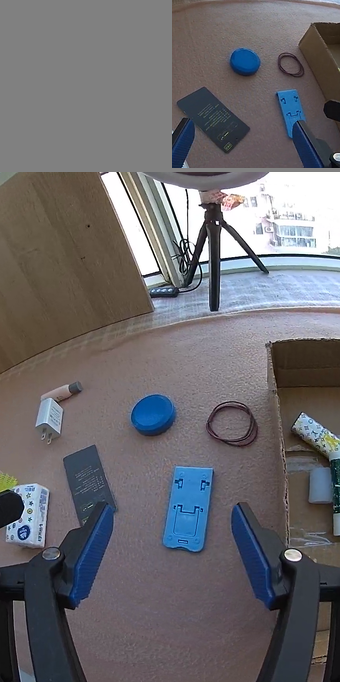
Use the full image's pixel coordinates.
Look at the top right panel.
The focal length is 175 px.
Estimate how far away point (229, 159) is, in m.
0.21
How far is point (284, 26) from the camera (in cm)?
37.4
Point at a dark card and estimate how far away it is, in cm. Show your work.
Pixel: (213, 118)
Edges: (189, 94), (239, 142)
Size in the image = √((239 - 189)² + (142 - 94)²) = 69 px
Physical size ≈ 9.7 cm
Depth = focal length × physical size / size in the image = 175 × 9.7 / 69 = 24.6 cm
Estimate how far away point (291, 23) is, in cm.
38.9
